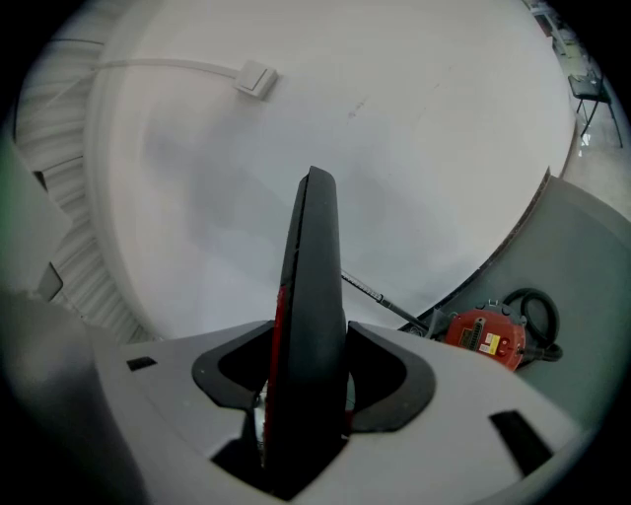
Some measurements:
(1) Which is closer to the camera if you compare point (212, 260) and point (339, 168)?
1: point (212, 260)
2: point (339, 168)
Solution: 2
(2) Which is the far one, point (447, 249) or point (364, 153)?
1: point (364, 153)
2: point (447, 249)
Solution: 2
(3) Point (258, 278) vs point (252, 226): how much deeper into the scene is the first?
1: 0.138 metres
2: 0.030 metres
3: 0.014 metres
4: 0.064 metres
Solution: 1
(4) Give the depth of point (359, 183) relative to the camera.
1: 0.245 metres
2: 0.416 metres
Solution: 2
